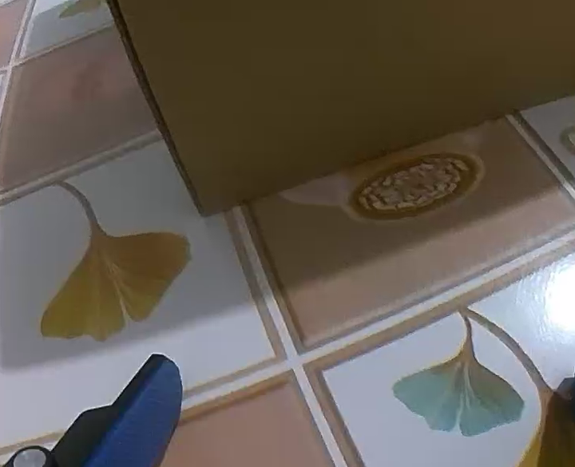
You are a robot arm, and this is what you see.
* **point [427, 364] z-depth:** 11.6 cm.
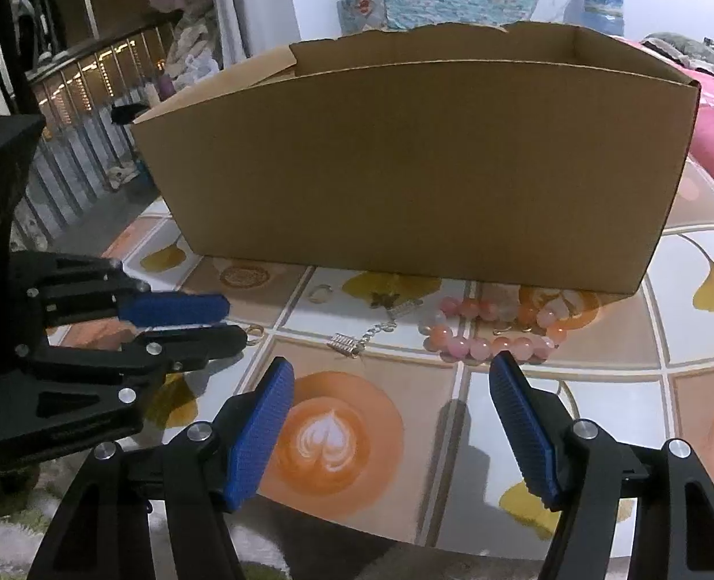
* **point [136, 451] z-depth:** 7.1 cm.
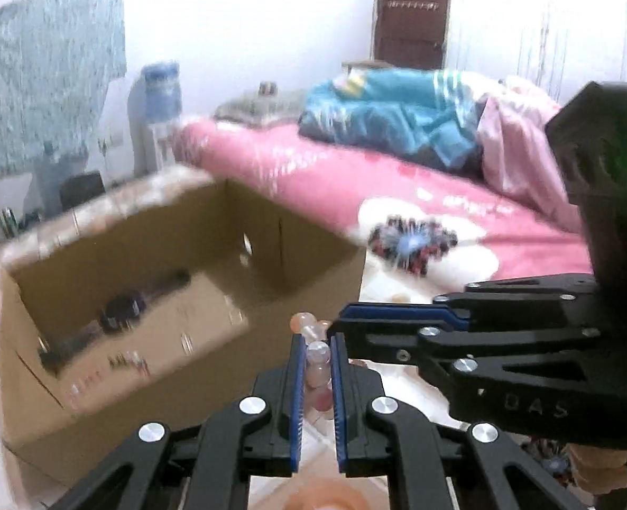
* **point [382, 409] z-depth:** 7.5 cm.
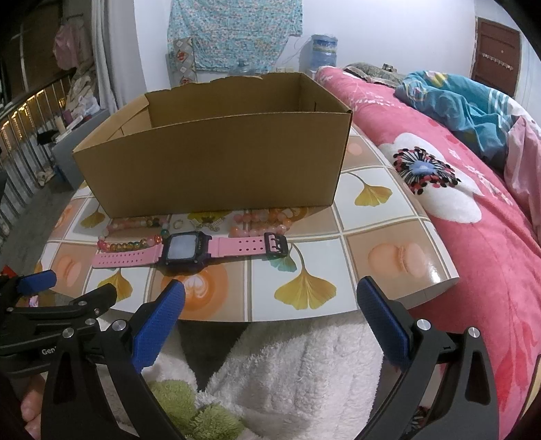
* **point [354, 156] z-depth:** 29.3 cm.
